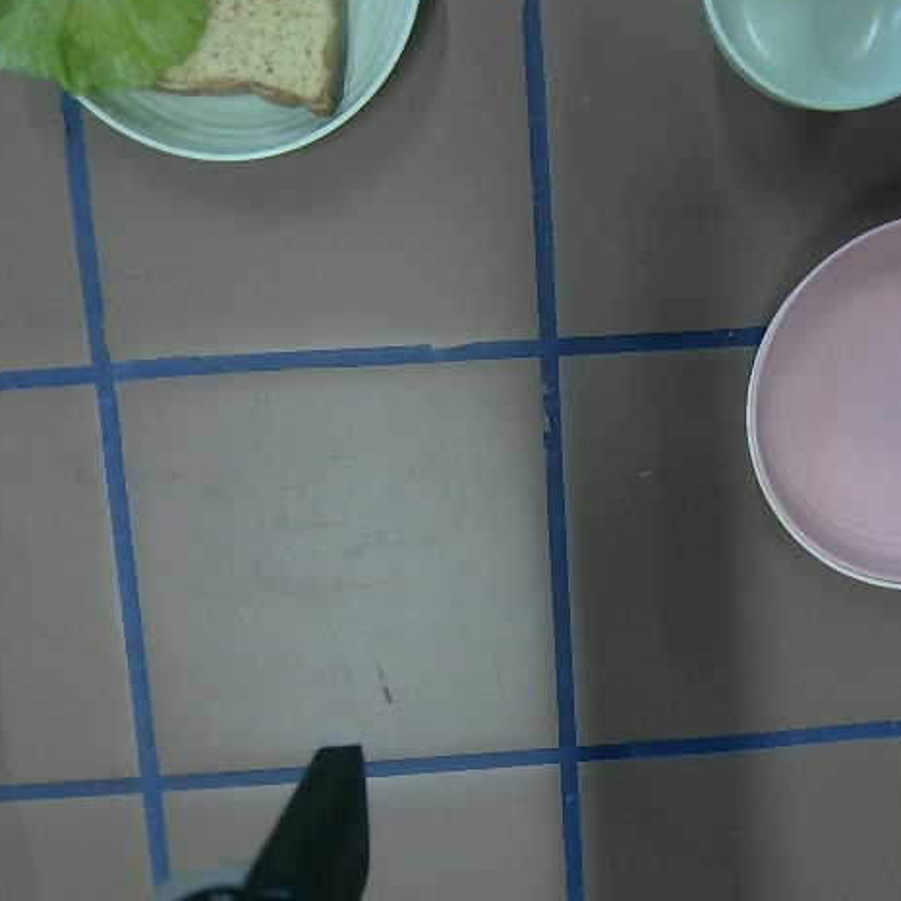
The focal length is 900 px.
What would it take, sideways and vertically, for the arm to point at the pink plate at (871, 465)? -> Right: 160mm, up: 4mm
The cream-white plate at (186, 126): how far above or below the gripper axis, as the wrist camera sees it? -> Up: 184mm
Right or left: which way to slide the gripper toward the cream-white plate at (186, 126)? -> Left
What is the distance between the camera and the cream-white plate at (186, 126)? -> 464mm
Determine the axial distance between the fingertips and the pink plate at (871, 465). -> 355mm
